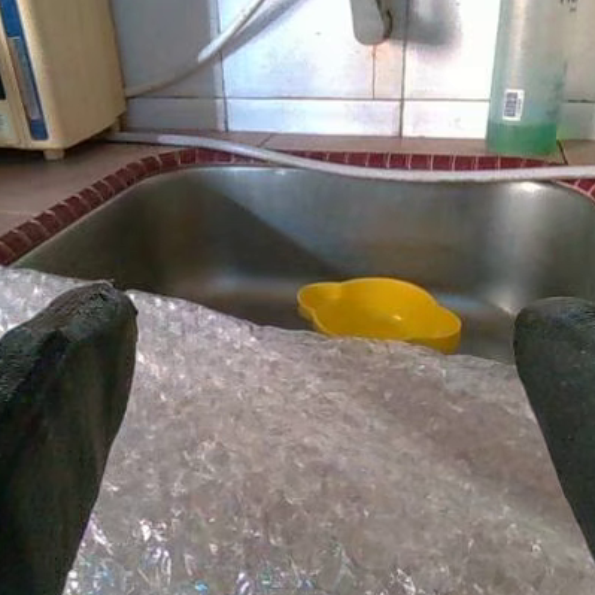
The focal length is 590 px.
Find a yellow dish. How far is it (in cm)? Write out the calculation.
Pixel: (378, 312)
Endpoints: (296, 297), (460, 321)
Apparent size = √((460 − 296)² + (321 − 297)²) = 166 px
True size ≈ 14.2 cm
Depth = focal length × true size ÷ apparent size = 590 × 14.2 ÷ 166 = 50.5 cm
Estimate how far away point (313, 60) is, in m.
0.613
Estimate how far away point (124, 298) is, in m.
0.098
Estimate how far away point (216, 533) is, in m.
0.151
